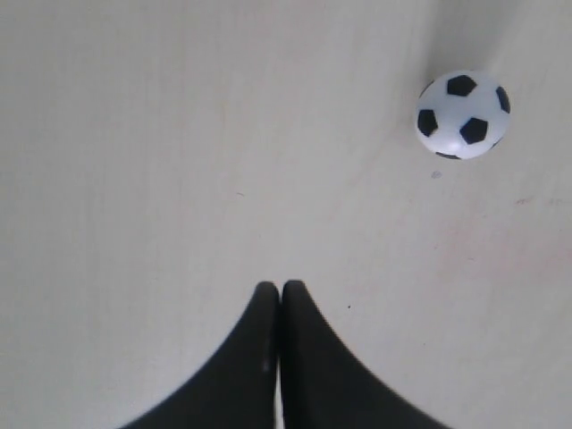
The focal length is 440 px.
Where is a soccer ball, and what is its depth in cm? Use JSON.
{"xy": [463, 107], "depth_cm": 16.3}
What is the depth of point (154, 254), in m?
0.215
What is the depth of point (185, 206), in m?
0.205
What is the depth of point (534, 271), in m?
0.252
